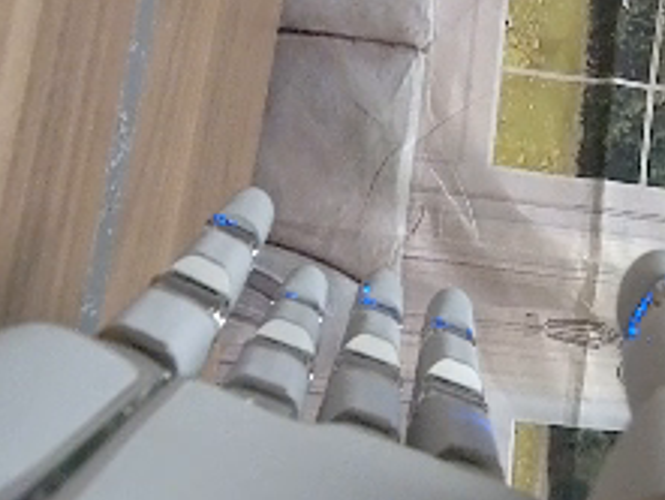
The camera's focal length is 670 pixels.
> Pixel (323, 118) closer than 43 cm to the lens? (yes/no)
no
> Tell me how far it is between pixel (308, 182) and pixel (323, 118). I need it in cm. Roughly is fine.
5
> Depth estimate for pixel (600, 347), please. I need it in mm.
528
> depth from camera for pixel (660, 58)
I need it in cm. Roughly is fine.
52
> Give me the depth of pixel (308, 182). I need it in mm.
547
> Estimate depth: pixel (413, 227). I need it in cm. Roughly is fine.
54
